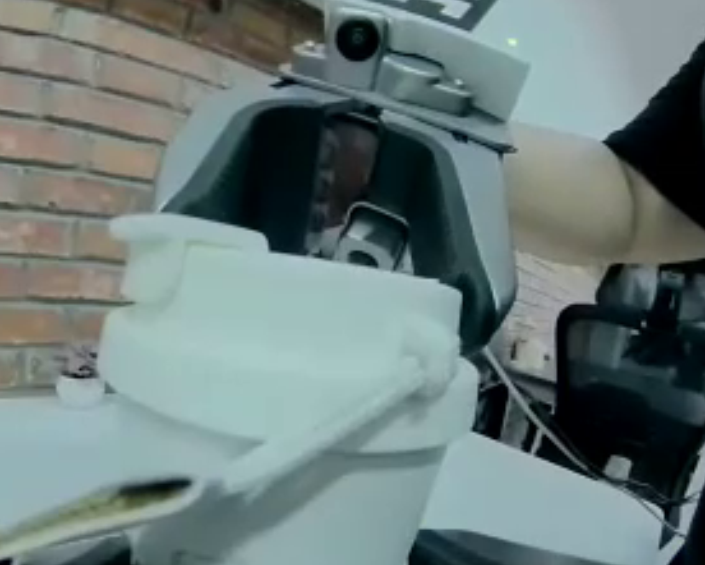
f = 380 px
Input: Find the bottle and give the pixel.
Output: column 272, row 522
